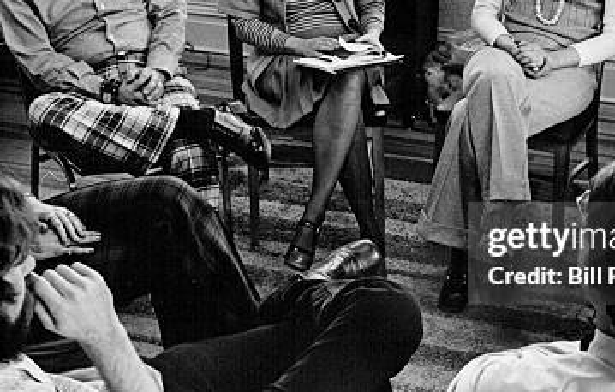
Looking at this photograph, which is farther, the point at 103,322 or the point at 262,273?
the point at 262,273

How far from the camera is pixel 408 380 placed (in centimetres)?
200

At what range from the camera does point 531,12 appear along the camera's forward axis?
2521mm

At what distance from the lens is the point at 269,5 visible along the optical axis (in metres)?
2.62

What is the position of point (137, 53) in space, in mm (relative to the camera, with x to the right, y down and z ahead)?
(-369, -310, 2502)

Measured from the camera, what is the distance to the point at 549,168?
2878 millimetres

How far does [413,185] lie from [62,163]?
899 millimetres

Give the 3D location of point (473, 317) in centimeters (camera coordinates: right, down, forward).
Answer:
(33, 24, 225)

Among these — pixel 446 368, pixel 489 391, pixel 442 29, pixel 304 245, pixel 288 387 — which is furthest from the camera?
pixel 442 29

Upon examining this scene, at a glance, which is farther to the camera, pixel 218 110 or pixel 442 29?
pixel 442 29

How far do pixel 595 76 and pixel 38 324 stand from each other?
4.84ft

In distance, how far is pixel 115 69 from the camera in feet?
8.04

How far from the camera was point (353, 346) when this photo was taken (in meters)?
1.34

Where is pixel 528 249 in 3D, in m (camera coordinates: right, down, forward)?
(0.49, 0.12, 2.54)

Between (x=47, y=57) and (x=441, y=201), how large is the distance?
2.85 ft

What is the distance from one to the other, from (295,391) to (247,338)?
0.64ft

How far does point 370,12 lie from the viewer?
8.77 ft

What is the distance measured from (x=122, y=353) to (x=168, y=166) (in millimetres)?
1118

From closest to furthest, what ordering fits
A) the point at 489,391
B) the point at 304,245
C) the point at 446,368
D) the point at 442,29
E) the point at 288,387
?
the point at 489,391 < the point at 288,387 < the point at 446,368 < the point at 304,245 < the point at 442,29

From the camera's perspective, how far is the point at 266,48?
2.57m

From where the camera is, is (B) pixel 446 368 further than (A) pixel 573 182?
No

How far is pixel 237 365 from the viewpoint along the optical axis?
1454mm

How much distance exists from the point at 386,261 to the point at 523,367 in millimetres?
1389
